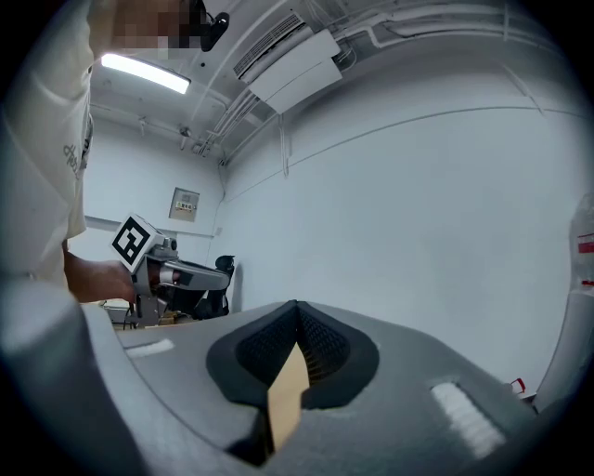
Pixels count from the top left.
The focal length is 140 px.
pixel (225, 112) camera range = 143 centimetres
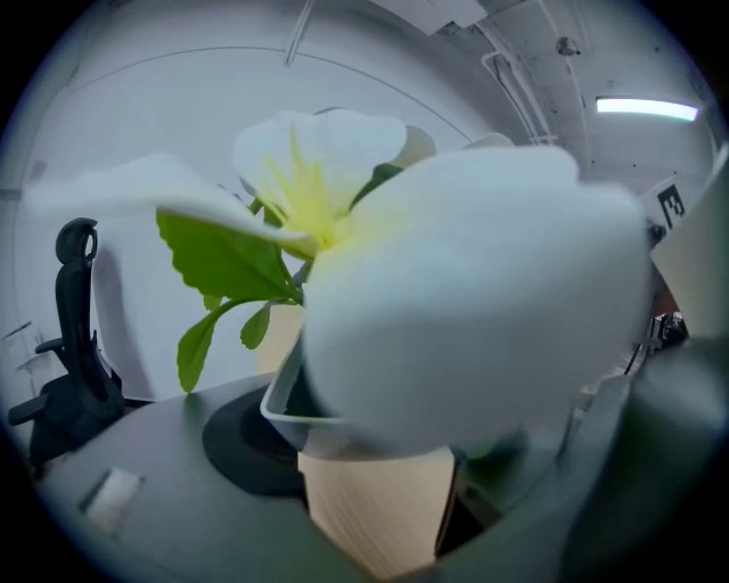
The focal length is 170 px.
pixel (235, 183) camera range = 55 centimetres
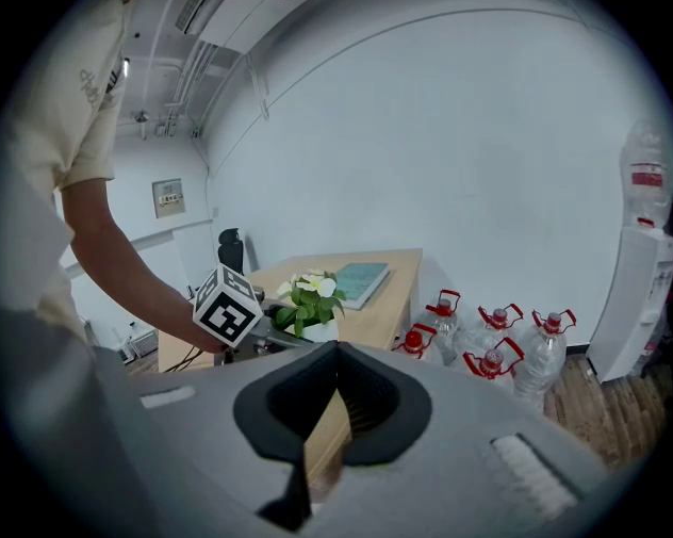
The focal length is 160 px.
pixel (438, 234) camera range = 71 centimetres
